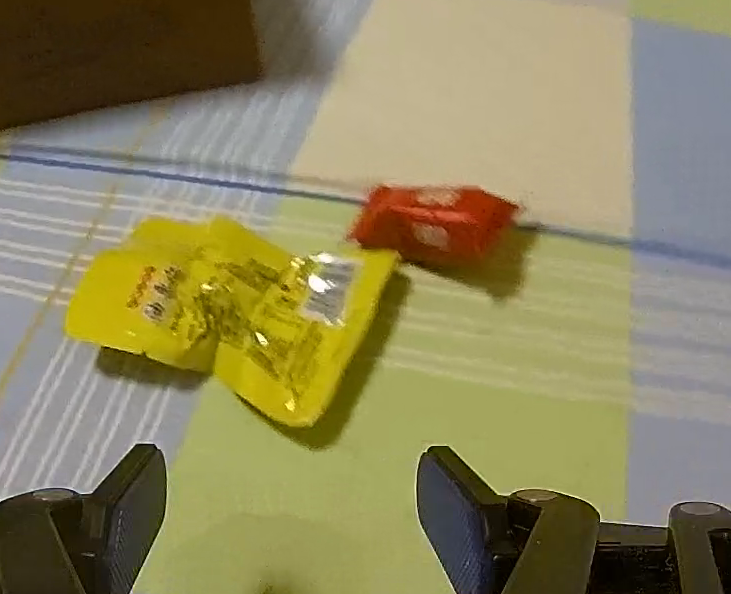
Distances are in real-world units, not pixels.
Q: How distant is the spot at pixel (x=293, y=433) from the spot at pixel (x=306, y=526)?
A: 33 mm
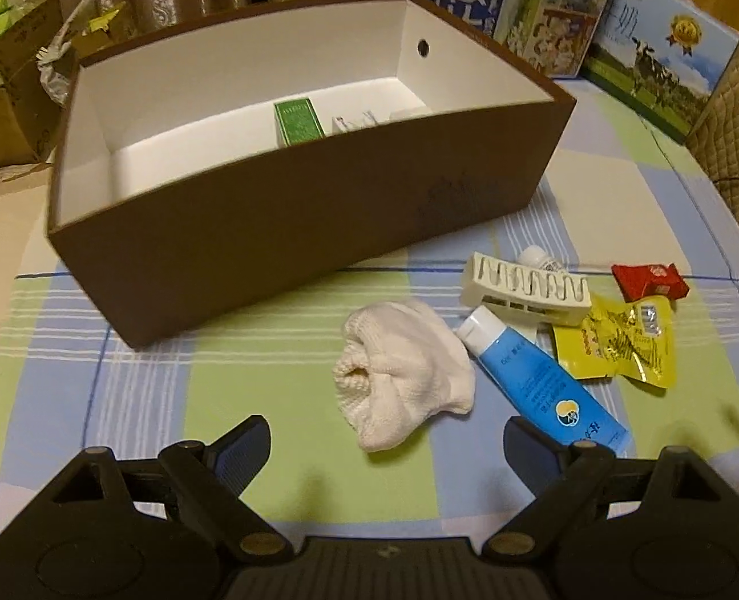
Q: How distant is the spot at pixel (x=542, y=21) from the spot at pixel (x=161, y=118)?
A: 461 mm
